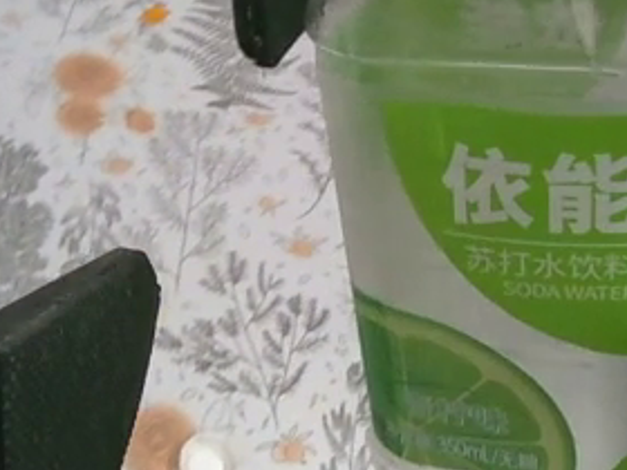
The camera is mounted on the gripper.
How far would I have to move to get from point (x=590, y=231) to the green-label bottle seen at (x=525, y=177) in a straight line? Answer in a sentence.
The green-label bottle seen at (x=525, y=177) lies at a distance from point (x=590, y=231) of about 1.2 cm.
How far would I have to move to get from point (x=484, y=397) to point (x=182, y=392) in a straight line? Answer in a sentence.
Point (x=182, y=392) lies at a distance from point (x=484, y=397) of about 37.8 cm.
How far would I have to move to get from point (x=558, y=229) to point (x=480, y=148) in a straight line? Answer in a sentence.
Point (x=480, y=148) lies at a distance from point (x=558, y=229) of about 1.6 cm.
